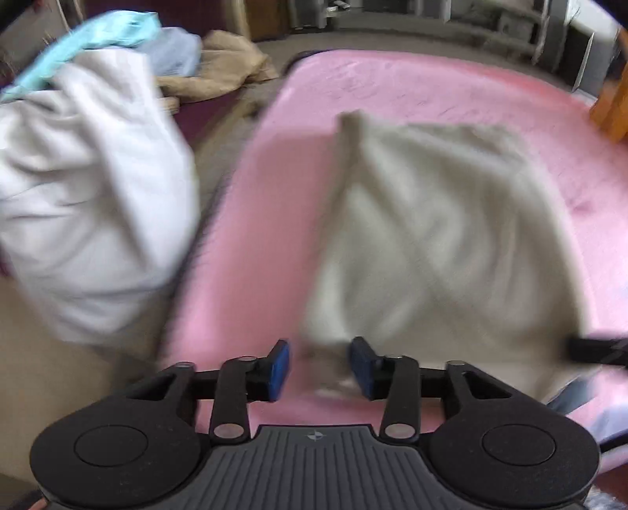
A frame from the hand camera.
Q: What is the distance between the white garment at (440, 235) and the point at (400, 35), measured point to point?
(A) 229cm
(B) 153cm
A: A
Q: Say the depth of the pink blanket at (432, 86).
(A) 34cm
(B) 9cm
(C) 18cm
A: A
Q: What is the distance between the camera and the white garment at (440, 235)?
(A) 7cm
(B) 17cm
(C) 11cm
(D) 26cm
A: B
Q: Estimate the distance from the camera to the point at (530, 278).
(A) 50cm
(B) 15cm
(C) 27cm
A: B
